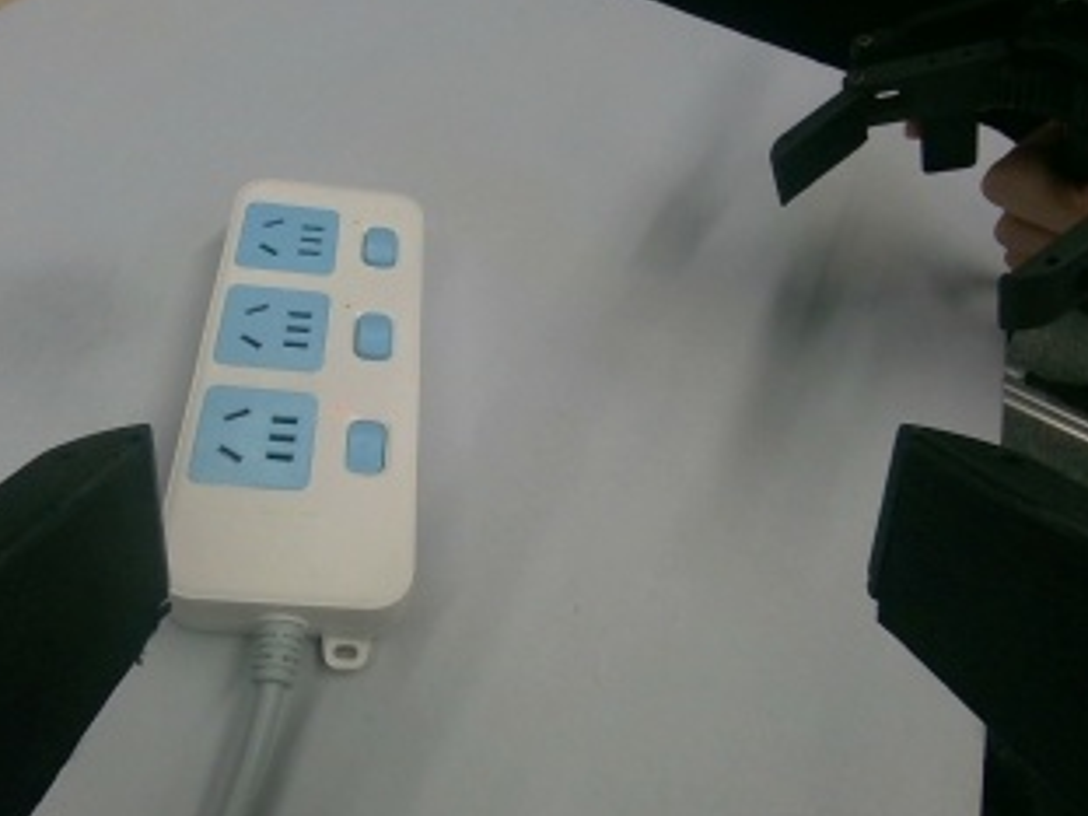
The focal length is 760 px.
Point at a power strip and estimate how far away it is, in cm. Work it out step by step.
Position in the image: (292, 499)
Edges: (185, 422), (413, 427)
Size in pixels = √((413 - 185)² + (427 - 422)²) = 228 px
True size ≈ 6.8 cm
Distance = focal length · true size / size in pixels = 760 · 6.8 / 228 = 22.7 cm
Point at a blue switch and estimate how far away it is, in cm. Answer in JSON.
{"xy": [369, 429], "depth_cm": 23.0}
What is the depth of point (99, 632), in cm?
7.4
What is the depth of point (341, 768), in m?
0.203
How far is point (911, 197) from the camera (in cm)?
38.7
